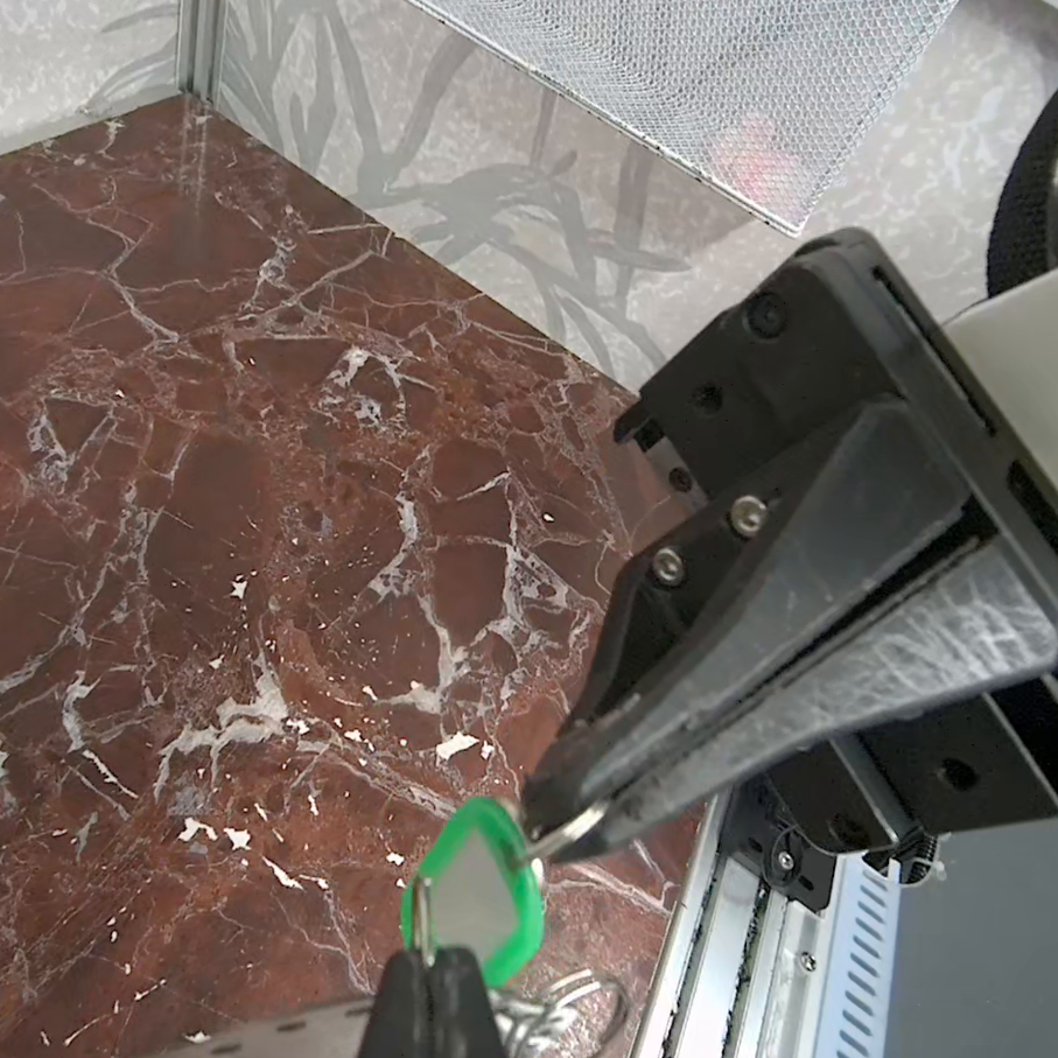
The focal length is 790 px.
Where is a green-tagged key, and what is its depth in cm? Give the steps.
Position in the image: (476, 881)
Edge pixels: (423, 860), (544, 917)
Span in the image = sqrt((544 - 423)**2 + (917 - 860)**2) = 134 px
True span ~ 2.1 cm
Depth = focal length * true span / span in the image = 790 * 2.1 / 134 = 12.4 cm
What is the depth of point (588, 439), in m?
0.67
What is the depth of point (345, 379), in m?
0.62
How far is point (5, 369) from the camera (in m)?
0.52
